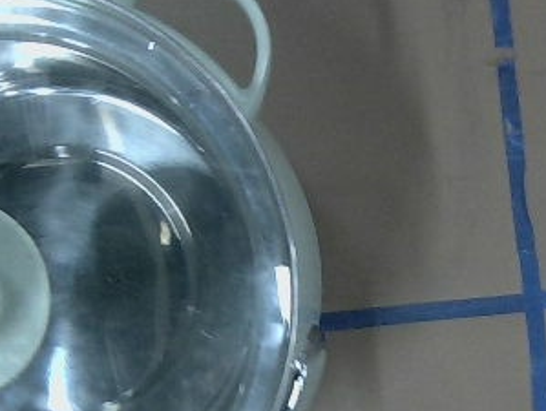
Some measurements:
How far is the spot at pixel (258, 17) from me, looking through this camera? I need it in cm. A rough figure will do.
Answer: about 34cm
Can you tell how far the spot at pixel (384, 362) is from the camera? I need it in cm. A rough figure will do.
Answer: about 45cm
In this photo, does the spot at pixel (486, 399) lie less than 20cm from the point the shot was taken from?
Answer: no
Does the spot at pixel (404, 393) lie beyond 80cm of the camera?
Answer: no
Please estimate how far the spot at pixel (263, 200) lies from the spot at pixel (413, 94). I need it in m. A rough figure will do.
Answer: about 0.16m
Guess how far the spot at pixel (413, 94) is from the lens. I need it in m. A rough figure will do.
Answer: about 0.45m
